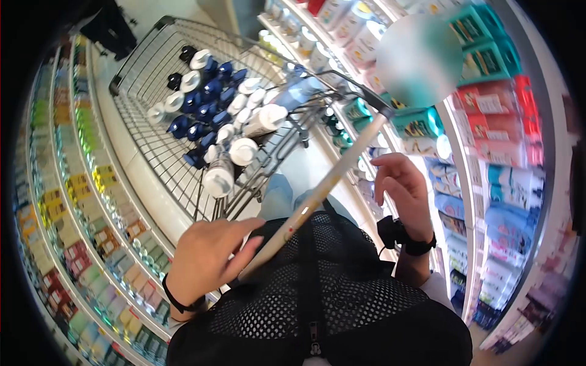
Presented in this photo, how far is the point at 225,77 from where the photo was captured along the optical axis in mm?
578

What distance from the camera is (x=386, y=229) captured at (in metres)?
0.28

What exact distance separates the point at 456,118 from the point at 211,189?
0.59 metres

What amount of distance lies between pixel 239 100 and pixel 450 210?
3.041ft

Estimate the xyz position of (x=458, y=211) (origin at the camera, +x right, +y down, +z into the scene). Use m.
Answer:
(0.645, 0.095, 0.559)

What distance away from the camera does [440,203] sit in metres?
0.66

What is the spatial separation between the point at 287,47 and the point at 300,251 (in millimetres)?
964

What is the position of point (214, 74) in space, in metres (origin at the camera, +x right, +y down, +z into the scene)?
(-0.308, -0.411, 0.539)

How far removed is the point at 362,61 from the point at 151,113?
2.402ft

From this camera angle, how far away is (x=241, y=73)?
0.53 metres

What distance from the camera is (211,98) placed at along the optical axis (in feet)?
1.80

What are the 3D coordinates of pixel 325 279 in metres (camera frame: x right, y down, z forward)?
(0.034, 0.125, 0.233)

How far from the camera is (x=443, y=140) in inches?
16.68

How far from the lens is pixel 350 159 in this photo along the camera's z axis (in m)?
0.33

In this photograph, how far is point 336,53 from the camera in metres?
0.52

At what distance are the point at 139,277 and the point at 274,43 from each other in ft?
5.35

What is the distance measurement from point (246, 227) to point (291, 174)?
4.449 ft

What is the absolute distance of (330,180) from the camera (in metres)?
0.34
